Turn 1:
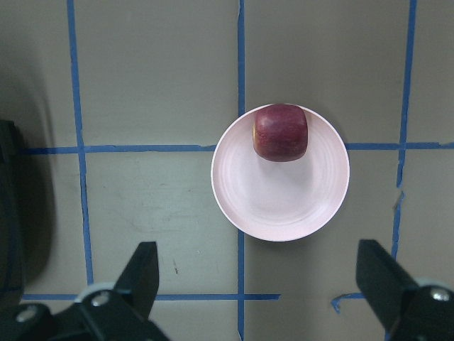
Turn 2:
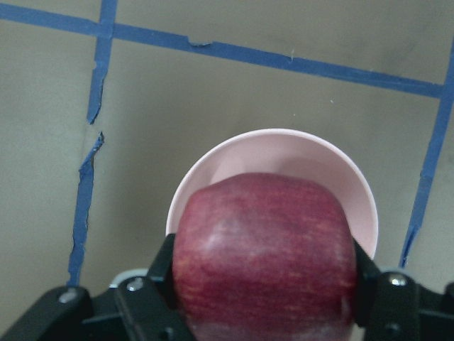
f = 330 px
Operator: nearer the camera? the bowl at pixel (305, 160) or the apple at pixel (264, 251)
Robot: apple
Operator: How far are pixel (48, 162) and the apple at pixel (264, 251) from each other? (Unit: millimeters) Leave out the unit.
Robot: 181
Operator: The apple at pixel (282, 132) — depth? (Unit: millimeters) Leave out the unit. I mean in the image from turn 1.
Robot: 412
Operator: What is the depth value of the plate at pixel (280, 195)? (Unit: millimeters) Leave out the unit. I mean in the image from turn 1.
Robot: 499
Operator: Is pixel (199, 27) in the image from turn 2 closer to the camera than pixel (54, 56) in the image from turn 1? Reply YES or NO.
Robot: YES
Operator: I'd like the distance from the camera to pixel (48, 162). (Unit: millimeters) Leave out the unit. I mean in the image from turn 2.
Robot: 226
